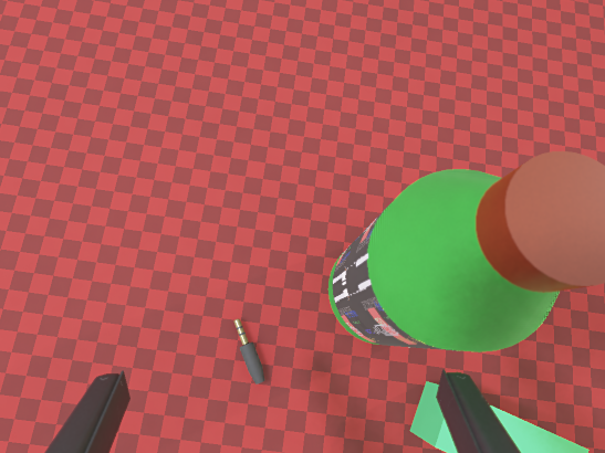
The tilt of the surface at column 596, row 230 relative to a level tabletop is 0 deg.
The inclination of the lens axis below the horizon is 74 deg.
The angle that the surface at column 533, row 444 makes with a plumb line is 90 deg.
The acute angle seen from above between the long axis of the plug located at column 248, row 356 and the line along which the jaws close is 68 deg.
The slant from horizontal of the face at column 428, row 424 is 90 deg.
